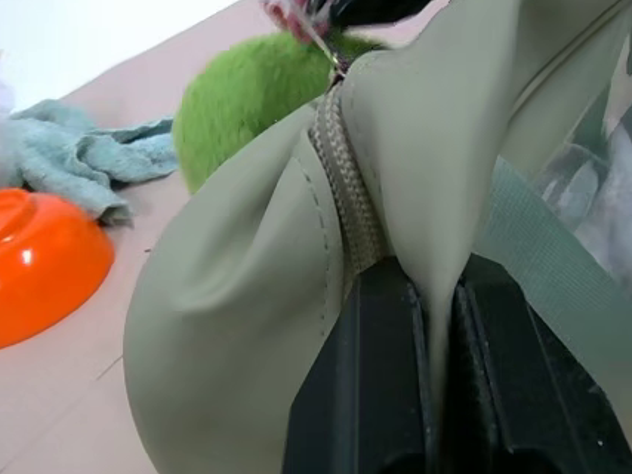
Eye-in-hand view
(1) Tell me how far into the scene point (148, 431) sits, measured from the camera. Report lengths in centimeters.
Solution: Roughly 10.9 centimetres.
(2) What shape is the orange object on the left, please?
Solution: Rounded, like a bowl
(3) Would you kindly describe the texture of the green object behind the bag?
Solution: It has a soft, fuzzy texture like short fur.
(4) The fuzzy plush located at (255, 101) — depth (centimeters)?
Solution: Depth: 13.7 centimetres.
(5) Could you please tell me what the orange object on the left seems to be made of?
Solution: Shiny, smooth plastic
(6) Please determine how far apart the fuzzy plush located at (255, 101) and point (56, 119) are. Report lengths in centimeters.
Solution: Approximately 39.9 centimetres.
